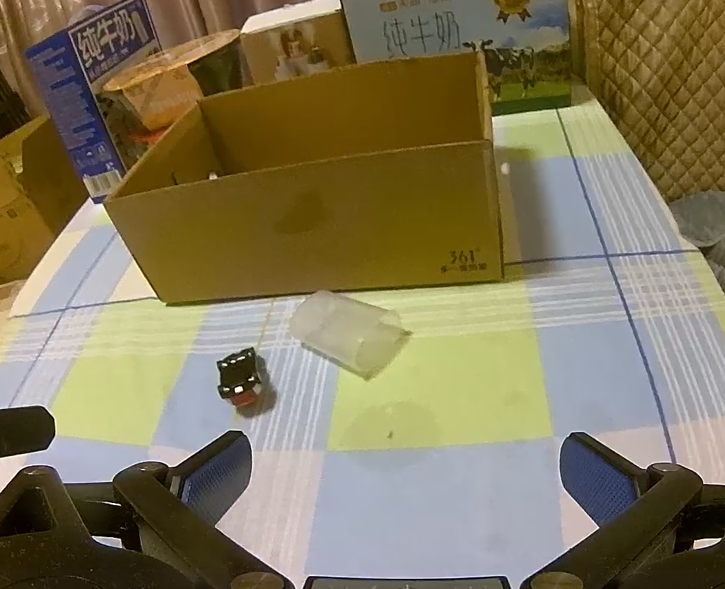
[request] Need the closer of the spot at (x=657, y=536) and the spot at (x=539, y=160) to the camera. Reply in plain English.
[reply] The spot at (x=657, y=536), it seems.
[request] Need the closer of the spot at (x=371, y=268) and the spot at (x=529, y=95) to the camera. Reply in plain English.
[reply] The spot at (x=371, y=268), it seems.
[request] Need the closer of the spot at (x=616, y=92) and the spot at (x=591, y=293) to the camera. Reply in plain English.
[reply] The spot at (x=591, y=293), it seems.
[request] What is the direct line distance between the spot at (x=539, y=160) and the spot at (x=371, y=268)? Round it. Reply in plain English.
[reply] roughly 0.25 m
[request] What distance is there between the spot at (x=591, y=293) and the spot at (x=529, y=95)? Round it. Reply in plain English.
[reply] Best guess: 0.35 m.
